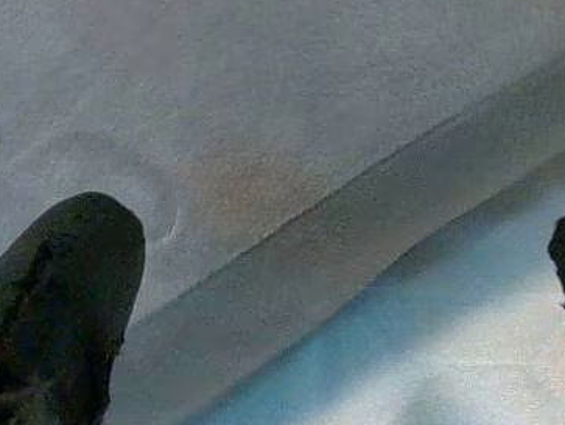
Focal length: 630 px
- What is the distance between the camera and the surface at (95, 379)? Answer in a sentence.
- From where the picture was taken, the surface at (95, 379) is about 8.0cm away.
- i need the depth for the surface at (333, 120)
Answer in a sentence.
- The distance between the lens and the surface at (333, 120) is 13.4cm.
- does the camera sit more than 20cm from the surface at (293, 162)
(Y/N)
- N
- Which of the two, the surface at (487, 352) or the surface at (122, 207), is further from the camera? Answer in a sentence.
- Of the surface at (487, 352) and the surface at (122, 207), the camera is farther from the surface at (487, 352).
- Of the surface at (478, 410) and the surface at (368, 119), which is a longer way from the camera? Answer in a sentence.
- In terms of distance to the camera, between the surface at (478, 410) and the surface at (368, 119) the larger belongs to the surface at (478, 410).
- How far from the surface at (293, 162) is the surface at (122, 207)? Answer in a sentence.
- From the surface at (122, 207) to the surface at (293, 162) it is 4.6cm.
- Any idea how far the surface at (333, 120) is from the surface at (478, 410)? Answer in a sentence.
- distance from the surface at (333, 120) to the surface at (478, 410) is roughly 11.6cm
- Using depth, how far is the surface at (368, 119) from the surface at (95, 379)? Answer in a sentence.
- The estimated distance from the surface at (95, 379) to the surface at (368, 119) is 7.9cm.
